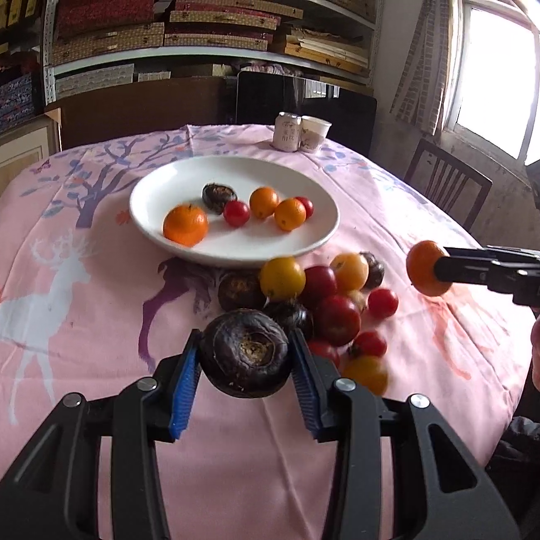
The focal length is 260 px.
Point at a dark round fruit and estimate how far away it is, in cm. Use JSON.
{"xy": [245, 362], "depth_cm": 10.0}
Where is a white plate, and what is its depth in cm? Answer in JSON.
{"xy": [166, 186], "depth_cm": 32.5}
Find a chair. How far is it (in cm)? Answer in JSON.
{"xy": [446, 186], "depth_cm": 72.7}
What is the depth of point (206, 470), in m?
0.121
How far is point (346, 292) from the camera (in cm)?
21.9
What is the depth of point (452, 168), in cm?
67.6
